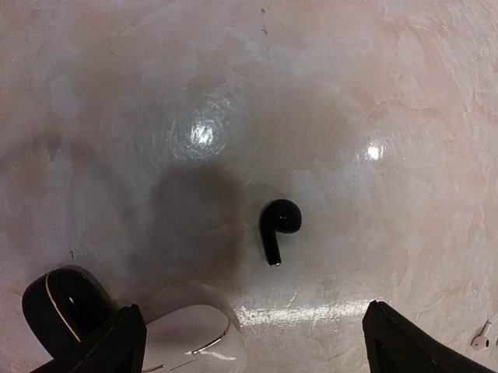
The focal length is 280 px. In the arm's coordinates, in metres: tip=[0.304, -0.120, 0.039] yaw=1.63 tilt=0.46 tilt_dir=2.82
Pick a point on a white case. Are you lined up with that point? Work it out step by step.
White case: at (191, 338)
Where the gripper would land: (239, 289)
Offset right in the image ~ -0.026 m
Offset up in the image ~ -0.022 m
Image right, in the arm's axes = (cos(yaw), sin(yaw)) = (cos(1.63), sin(1.63)) = (-0.059, 0.998)
Image up, in the arm's axes = (-sin(yaw), cos(yaw)) = (-0.998, -0.059)
Move = offset right * image right + offset up * image up = -0.026 * (-0.059, 0.998) + (-0.022) * (-0.998, -0.059) = (0.023, -0.025) m
New position = tip + move = (0.304, -0.120) + (0.023, -0.025) = (0.327, -0.145) m
Length of the move = sqrt(0.023**2 + (-0.025)**2) = 0.034 m
Lined up (within 0.02 m)? 0.034 >= 0.02, so no
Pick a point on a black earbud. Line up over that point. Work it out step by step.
Black earbud: at (276, 225)
Where the gripper would land: (239, 289)
Offset right in the image ~ 0.016 m
Offset up in the image ~ 0.032 m
Image right, in the arm's axes = (cos(yaw), sin(yaw)) = (cos(1.63), sin(1.63)) = (-0.059, 0.998)
Image up, in the arm's axes = (-sin(yaw), cos(yaw)) = (-0.998, -0.059)
Move = offset right * image right + offset up * image up = 0.016 * (-0.059, 0.998) + 0.032 * (-0.998, -0.059) = (-0.033, 0.014) m
New position = tip + move = (0.304, -0.120) + (-0.033, 0.014) = (0.271, -0.106) m
Length of the move = sqrt((-0.033)**2 + 0.014**2) = 0.036 m
Lined up to begin with (within 0.02 m)? 0.036 >= 0.02, so no
